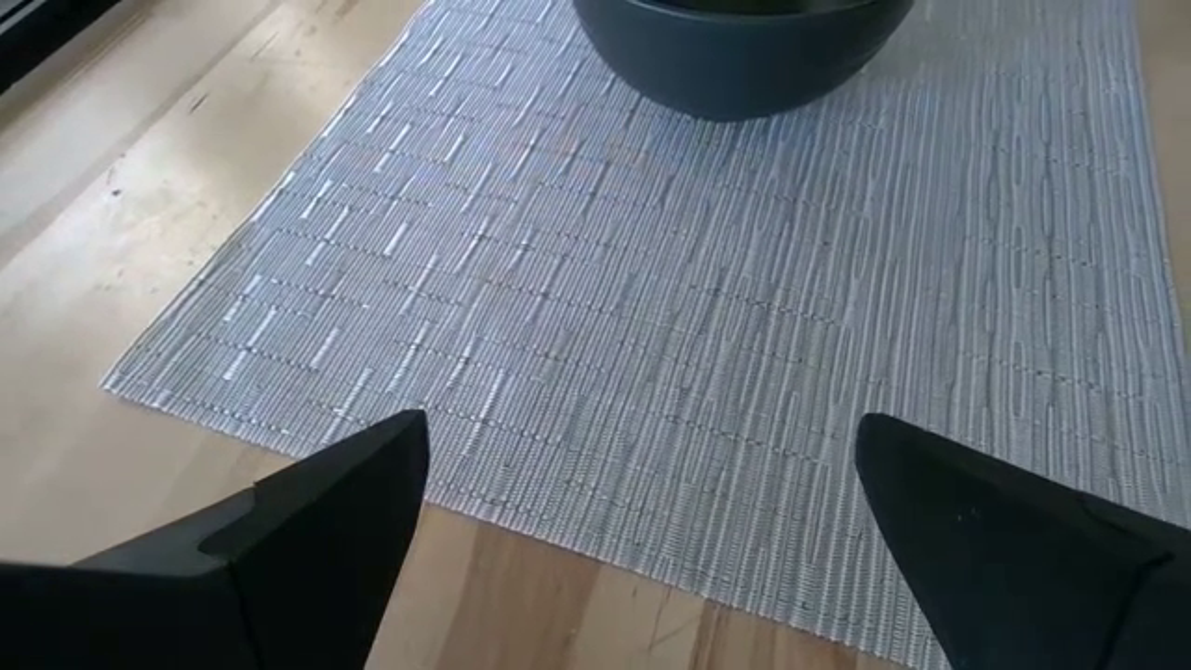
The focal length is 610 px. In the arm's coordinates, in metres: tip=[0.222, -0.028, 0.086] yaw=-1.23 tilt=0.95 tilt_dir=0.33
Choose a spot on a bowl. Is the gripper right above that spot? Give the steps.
Bowl: pixel (734, 58)
Spot straight below the gripper: (629, 572)
Offset right in the picture: about 0.038 m
Offset up in the picture: about 0.157 m
Picture right, in the arm's axes = (cos(yaw), sin(yaw)) = (cos(-1.23), sin(-1.23)) = (0.334, -0.942)
Picture up, in the arm's axes = (-sin(yaw), cos(yaw)) = (0.942, 0.334)
Move = offset right * picture right + offset up * picture up = 0.038 * (0.334, -0.942) + 0.157 * (0.942, 0.334) = (0.161, 0.017) m
Target = tip + move = (0.222, -0.028) + (0.161, 0.017) = (0.383, -0.011) m
Distance to move = sqrt(0.161^2 + 0.017^2) = 0.162 m
Lined up (within 0.02 m)? 0.162 >= 0.02, so no
